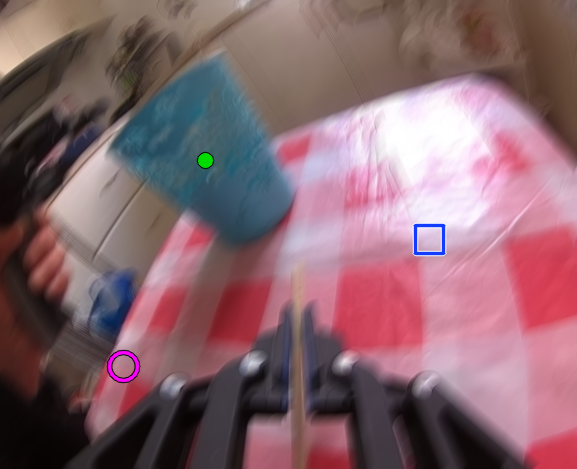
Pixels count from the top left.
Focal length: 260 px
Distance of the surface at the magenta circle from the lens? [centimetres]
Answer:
About 22.6 cm.
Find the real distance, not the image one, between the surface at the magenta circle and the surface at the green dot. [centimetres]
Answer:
Around 25.3 cm.
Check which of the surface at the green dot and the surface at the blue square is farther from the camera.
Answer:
The surface at the green dot lies farther out.
